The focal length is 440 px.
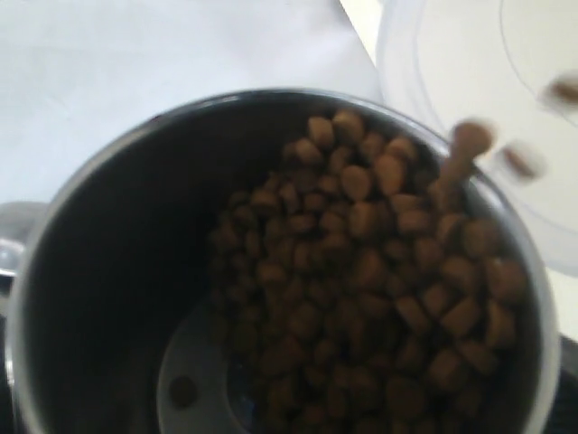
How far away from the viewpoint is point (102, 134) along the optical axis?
362 millimetres

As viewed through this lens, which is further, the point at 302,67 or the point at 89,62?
the point at 302,67

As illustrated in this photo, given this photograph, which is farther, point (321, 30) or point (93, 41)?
point (321, 30)

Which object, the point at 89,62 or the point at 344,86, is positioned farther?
the point at 344,86

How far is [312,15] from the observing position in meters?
0.425

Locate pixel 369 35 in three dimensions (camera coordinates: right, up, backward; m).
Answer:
(0.078, 0.152, -0.422)

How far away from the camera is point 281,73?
0.410 meters

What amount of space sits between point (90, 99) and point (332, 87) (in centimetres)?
21.3

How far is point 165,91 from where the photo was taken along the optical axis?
379mm

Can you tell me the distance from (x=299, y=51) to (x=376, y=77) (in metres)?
0.082

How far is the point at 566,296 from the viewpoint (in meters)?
0.360

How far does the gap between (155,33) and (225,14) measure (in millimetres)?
64

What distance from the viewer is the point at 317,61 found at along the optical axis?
1.384 ft

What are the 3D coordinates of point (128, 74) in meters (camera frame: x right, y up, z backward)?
(-0.132, 0.102, -0.373)

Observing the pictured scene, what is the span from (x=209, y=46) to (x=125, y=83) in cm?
7.9

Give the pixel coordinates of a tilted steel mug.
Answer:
(107,270)

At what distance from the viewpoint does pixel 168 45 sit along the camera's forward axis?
38.4 centimetres

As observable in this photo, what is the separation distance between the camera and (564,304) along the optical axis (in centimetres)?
36.5
